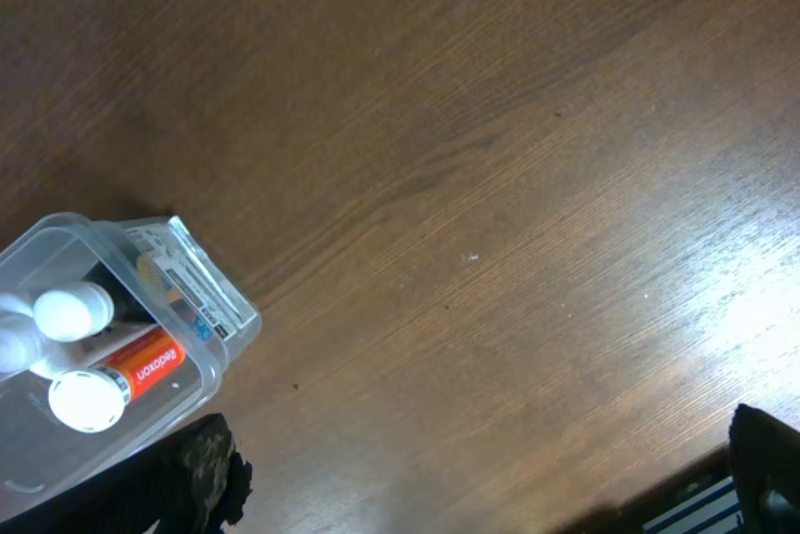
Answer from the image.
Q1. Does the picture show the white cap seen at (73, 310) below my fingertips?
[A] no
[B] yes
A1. [A]

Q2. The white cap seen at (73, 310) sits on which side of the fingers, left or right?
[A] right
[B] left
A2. [B]

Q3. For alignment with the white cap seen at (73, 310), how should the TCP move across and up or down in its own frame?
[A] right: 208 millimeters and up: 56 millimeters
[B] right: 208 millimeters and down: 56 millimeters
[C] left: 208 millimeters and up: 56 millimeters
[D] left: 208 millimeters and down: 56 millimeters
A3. [D]

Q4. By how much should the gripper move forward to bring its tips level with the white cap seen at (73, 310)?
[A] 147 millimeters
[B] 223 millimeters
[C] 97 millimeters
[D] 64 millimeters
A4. [A]

